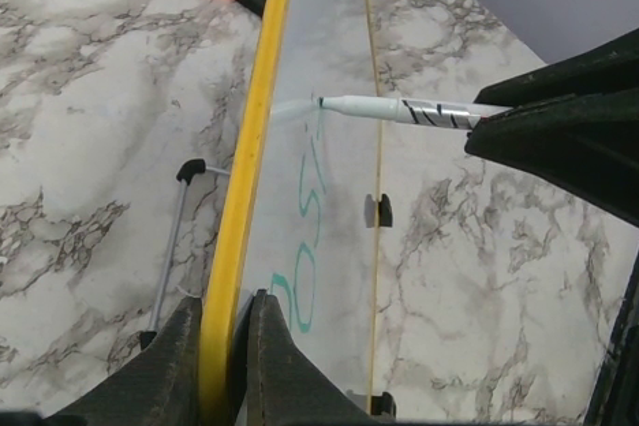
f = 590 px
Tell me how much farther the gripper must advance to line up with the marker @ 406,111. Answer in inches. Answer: Approximately 4.0 in.
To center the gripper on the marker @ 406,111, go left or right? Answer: Right.
